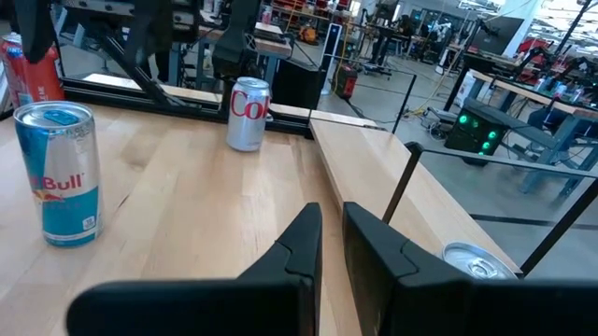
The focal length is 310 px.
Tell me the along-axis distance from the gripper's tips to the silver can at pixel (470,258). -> Around 9.2 cm
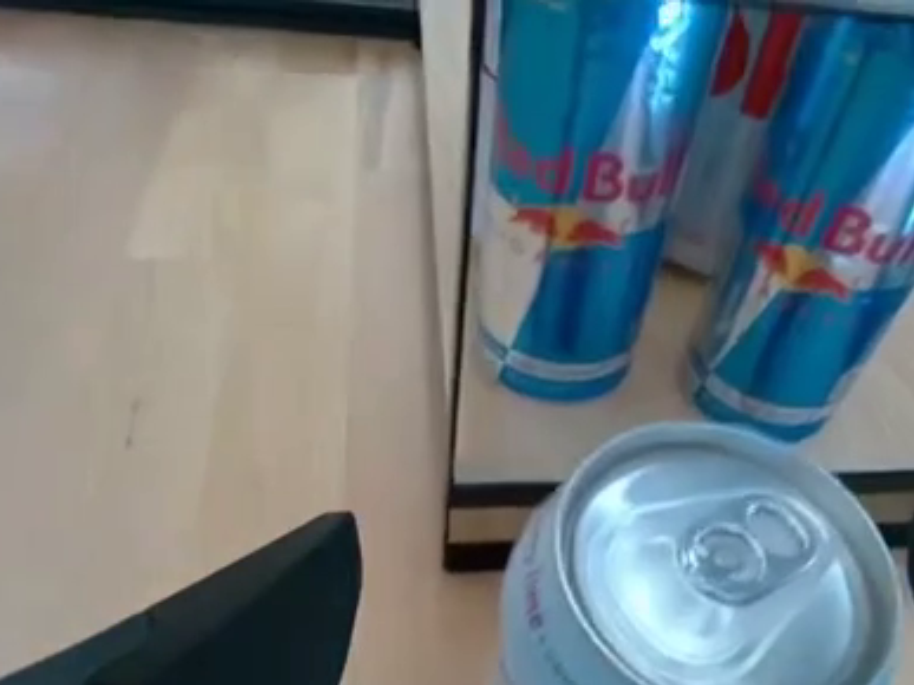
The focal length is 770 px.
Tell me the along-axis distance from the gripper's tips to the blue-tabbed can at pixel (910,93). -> Around 7.2 cm
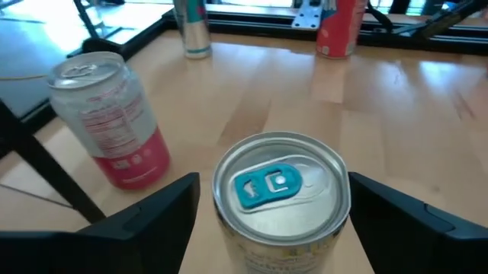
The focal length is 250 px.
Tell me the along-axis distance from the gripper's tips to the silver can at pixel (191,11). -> Around 33.7 cm
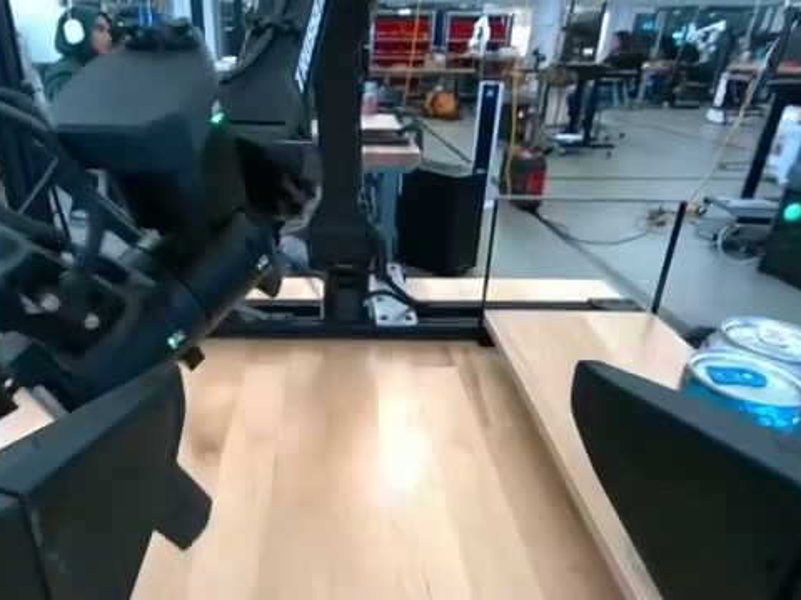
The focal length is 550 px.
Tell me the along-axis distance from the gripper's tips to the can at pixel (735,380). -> Around 14.0 cm
